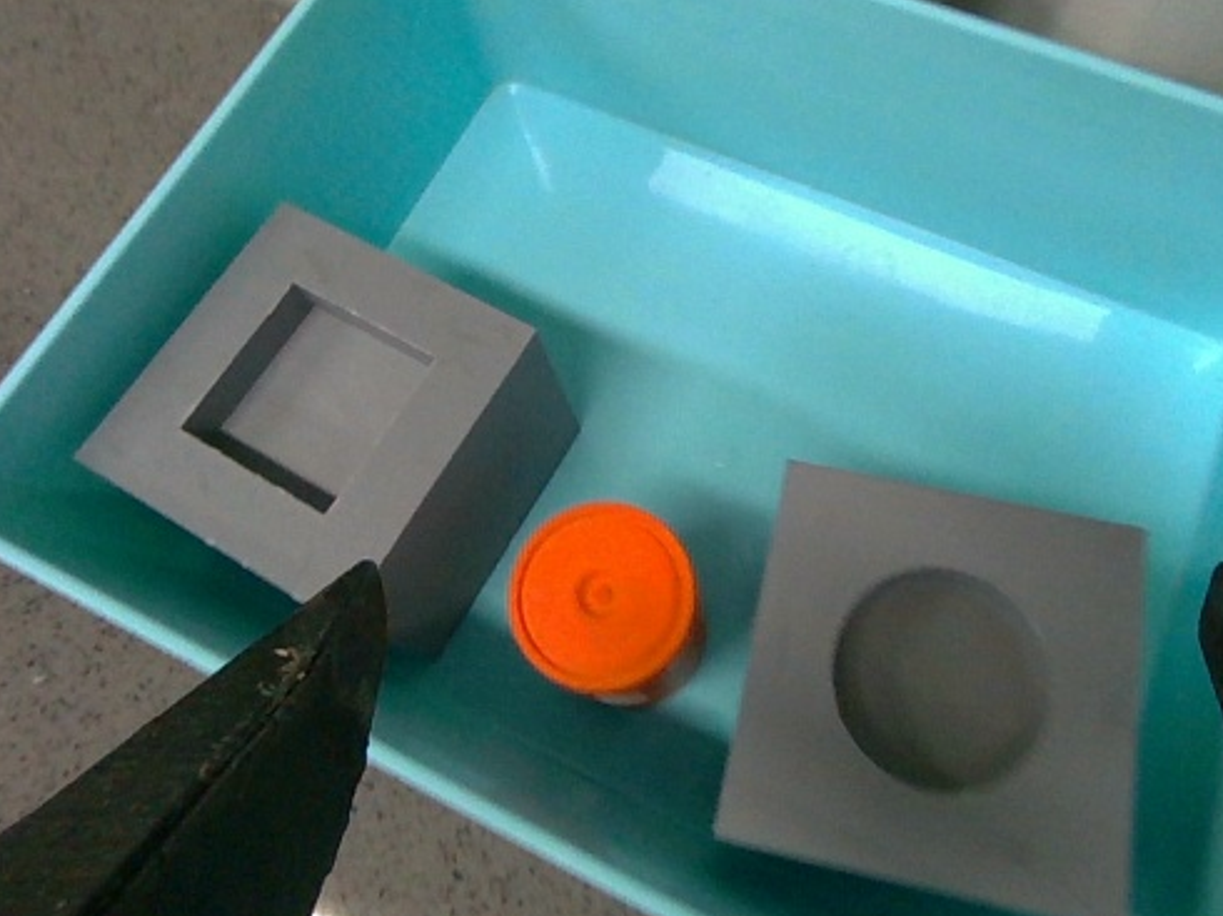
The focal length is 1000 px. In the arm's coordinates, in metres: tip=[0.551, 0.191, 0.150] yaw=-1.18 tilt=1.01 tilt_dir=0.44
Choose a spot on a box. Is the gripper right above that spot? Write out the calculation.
Box: at (809, 215)
Spot straight below the gripper: (762, 755)
Gap right in the picture ≈ 0.022 m
Gap up in the picture ≈ 0.197 m
Picture right, in the arm's axes = (cos(yaw), sin(yaw)) = (cos(-1.18), sin(-1.18)) = (0.381, -0.925)
Picture up, in the arm's axes = (-sin(yaw), cos(yaw)) = (0.925, 0.381)
Move = gap right · picture right + gap up · picture up = 0.022 · (0.381, -0.925) + 0.197 · (0.925, 0.381) = (0.191, 0.055) m
Target = tip + move = (0.551, 0.191) + (0.191, 0.055) = (0.742, 0.246) m
Length of the move = √(0.191² + 0.055²) = 0.199 m
Lined up (within 0.02 m)? 0.199 ≥ 0.02, so no
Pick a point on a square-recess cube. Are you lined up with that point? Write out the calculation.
Square-recess cube: at (338, 410)
Spot straight below the gripper: (762, 755)
Gap right in the picture ≈ -0.117 m
Gap up in the picture ≈ 0.089 m
Picture right, in the arm's axes = (cos(yaw), sin(yaw)) = (cos(-1.18), sin(-1.18)) = (0.381, -0.925)
Picture up, in the arm's axes = (-sin(yaw), cos(yaw)) = (0.925, 0.381)
Move = gap right · picture right + gap up · picture up = -0.117 · (0.381, -0.925) + 0.089 · (0.925, 0.381) = (0.038, 0.142) m
Target = tip + move = (0.551, 0.191) + (0.038, 0.142) = (0.589, 0.333) m
Length of the move = √(0.038² + 0.142²) = 0.147 m
Lined up (within 0.02 m)? 0.147 ≥ 0.02, so no
